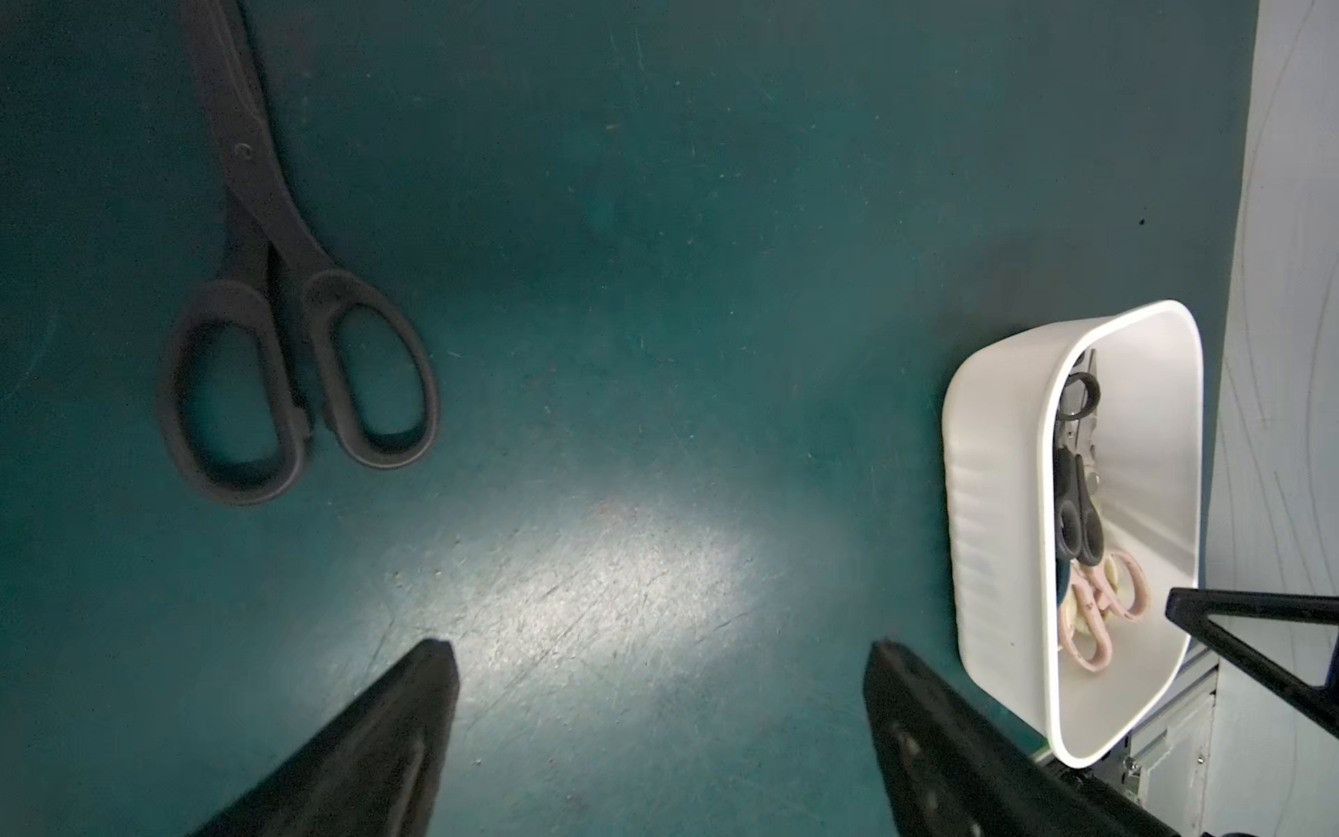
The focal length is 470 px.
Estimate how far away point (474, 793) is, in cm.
19.4
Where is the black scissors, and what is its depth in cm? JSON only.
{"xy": [267, 222], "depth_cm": 14.4}
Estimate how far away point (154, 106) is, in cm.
13.6
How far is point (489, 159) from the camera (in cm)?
17.3
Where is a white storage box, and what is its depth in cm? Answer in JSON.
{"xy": [1001, 399], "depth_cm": 24.8}
